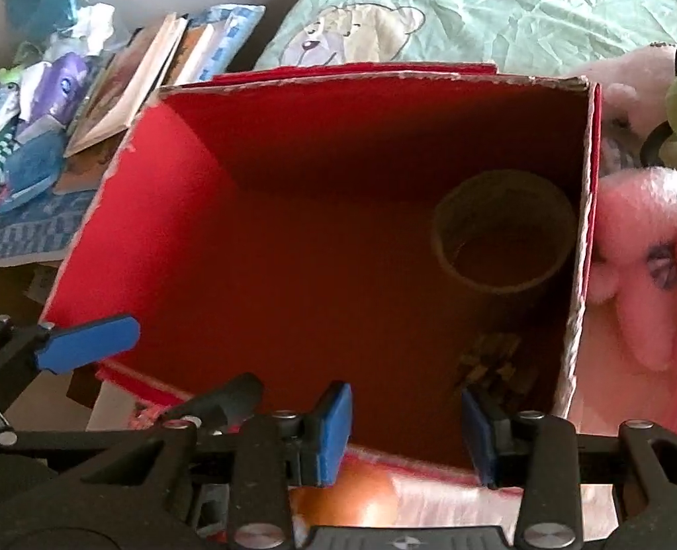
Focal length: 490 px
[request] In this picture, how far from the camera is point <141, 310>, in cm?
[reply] 32.3 centimetres.
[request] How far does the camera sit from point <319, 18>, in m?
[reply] Close to 0.487 metres.
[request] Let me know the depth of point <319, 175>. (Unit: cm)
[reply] The depth is 33.9 centimetres.
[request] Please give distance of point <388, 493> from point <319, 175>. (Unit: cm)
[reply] About 21.2 centimetres, straight-line.
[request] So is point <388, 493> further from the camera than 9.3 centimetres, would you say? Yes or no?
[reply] yes
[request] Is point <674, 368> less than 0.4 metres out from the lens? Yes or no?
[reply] yes
